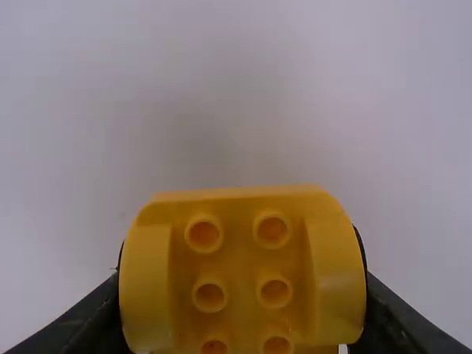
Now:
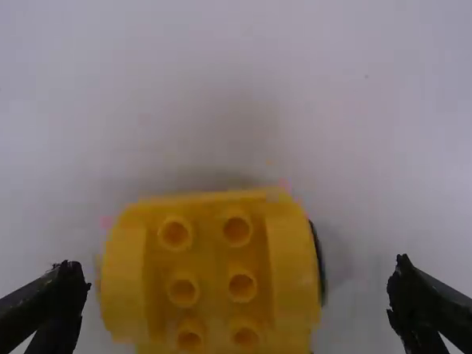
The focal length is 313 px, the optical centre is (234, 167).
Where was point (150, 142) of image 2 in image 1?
[353, 63]
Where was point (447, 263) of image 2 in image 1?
out of view
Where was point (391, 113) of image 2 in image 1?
out of view
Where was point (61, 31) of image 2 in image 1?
out of view
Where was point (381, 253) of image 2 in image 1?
out of view
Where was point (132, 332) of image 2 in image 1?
moved
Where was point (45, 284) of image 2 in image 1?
on the gripper
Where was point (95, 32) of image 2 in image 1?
out of view
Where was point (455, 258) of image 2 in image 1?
out of view
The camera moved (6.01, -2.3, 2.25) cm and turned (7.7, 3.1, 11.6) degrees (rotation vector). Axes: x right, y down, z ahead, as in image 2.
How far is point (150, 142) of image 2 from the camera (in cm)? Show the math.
Match in image 1: (353, 63)
Lens distortion: small
With the camera's turn undone = (353, 63) rotated by (-7.7, -3.1, -11.6) degrees = (312, 90)
Disparity in x = 312 - 150 = 162 px
Pixels from centre = 312 - 234 = 78 px
Depth = (focal length * move right - pixels from centre * move ahead) / disparity = (313 * 6.01 - 78 * 2.25) / 162 = (1881.13 - 175.5) / 162 = 1705.63 / 162 = 10.5 cm
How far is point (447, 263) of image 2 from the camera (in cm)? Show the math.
Match in image 1: out of view, so can't triangulate
Estimated depth ~ 11.1 cm
